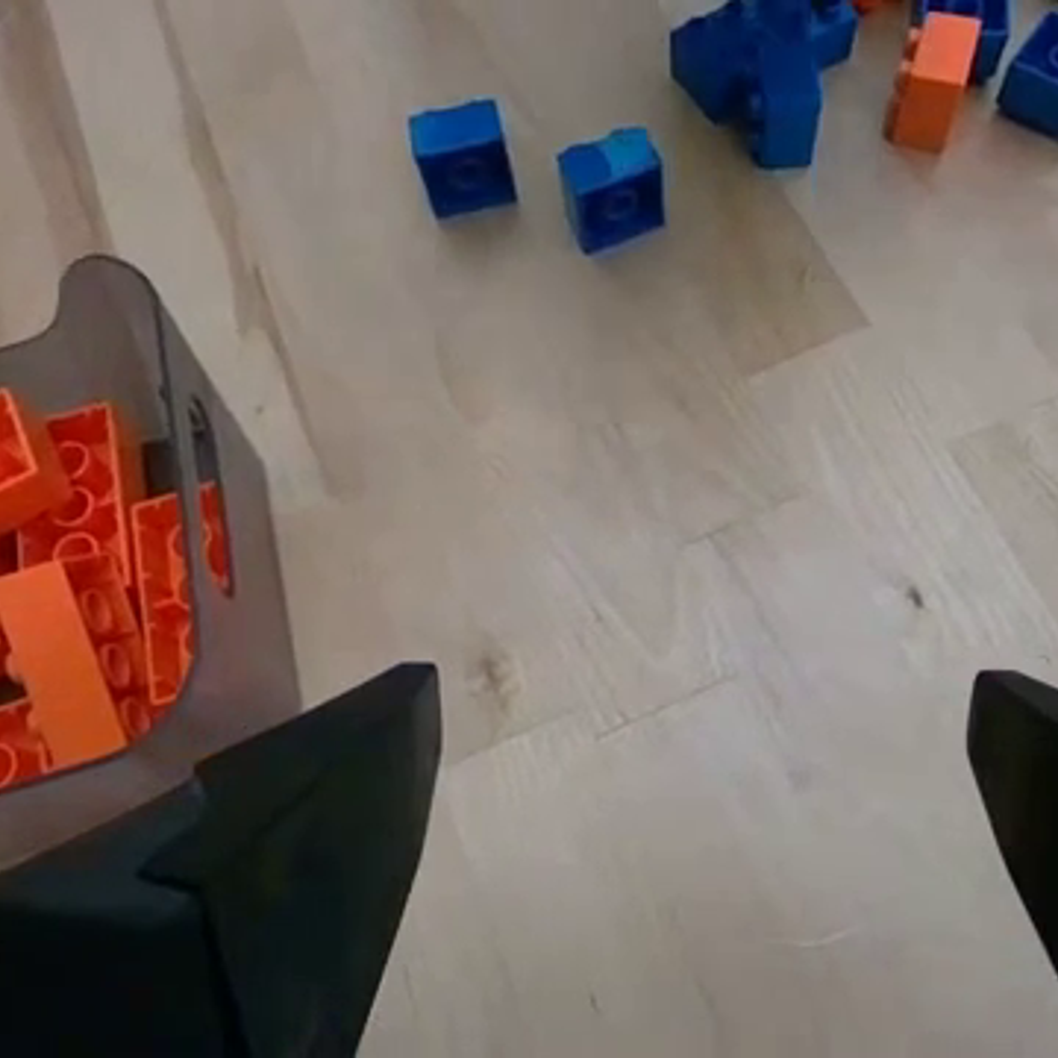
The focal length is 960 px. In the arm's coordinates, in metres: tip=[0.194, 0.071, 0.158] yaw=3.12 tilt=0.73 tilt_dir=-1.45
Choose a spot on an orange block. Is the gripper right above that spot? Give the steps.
Orange block: pixel (938, 45)
Going straight down, the gripper lands at: (740, 814)
Gap right in the picture ≈ 0.078 m
Gap up in the picture ≈ 0.256 m
Picture right, in the arm's axes = (cos(yaw), sin(yaw)) = (cos(3.12), sin(3.12)) = (-1.000, 0.022)
Picture up, in the arm's axes = (-sin(yaw), cos(yaw)) = (-0.022, -1.000)
Move = gap right × picture right + gap up × picture up = 0.078 × (-1.000, 0.022) + 0.256 × (-0.022, -1.000) = (-0.084, -0.254) m
New position = tip + move = (0.194, 0.071) + (-0.084, -0.254) = (0.110, -0.183) m
Distance to move = √((-0.084)² + (-0.254)²) = 0.268 m
Lined up (within 0.02 m)? 0.268 ≥ 0.02, so no
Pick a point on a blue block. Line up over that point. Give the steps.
Blue block: pixel (606, 166)
Going straight down, the gripper lands at: (740, 814)
Gap right in the picture ≈ -0.036 m
Gap up in the picture ≈ 0.204 m
Picture right, in the arm's axes = (cos(yaw), sin(yaw)) = (cos(3.12), sin(3.12)) = (-1.000, 0.022)
Picture up, in the arm's axes = (-sin(yaw), cos(yaw)) = (-0.022, -1.000)
Move = gap right × picture right + gap up × picture up = -0.036 × (-1.000, 0.022) + 0.204 × (-0.022, -1.000) = (0.032, -0.205) m
New position = tip + move = (0.194, 0.071) + (0.032, -0.205) = (0.226, -0.134) m
Distance to move = √(0.032² + (-0.205)²) = 0.207 m
Lined up already (within 0.02 m)? 0.207 ≥ 0.02, so no
